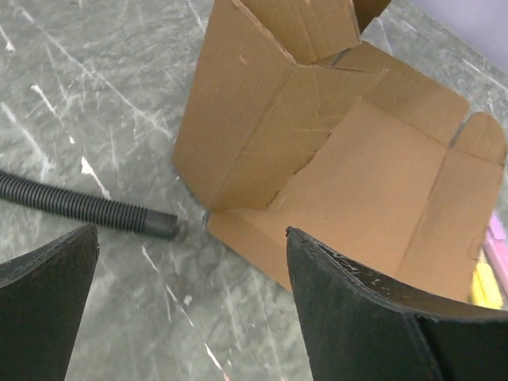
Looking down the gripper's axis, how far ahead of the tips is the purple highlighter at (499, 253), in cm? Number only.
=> 9.4
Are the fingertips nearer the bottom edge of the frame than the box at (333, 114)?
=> yes
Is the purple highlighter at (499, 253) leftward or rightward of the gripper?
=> right
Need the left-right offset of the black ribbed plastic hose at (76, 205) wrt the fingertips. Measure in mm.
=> left by 109
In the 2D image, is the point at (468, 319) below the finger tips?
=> yes
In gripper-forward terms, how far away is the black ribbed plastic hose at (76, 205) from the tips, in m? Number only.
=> 0.101
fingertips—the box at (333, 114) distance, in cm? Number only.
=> 13.1
